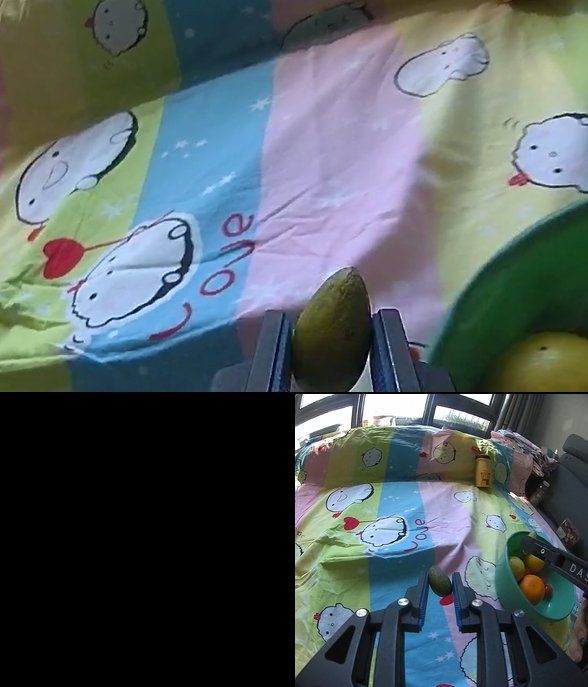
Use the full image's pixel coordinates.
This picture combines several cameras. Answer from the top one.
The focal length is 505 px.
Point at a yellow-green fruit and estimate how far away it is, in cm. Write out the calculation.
Position in the image: (331, 345)
Edges: (292, 334), (371, 334)
Span in pixels = 371 - 292 = 79 px
True span ≈ 1.8 cm
Distance = focal length × true span / span in pixels = 505 × 1.8 / 79 = 11.5 cm
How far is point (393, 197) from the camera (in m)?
0.288
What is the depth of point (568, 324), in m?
0.214
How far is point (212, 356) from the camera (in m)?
0.257
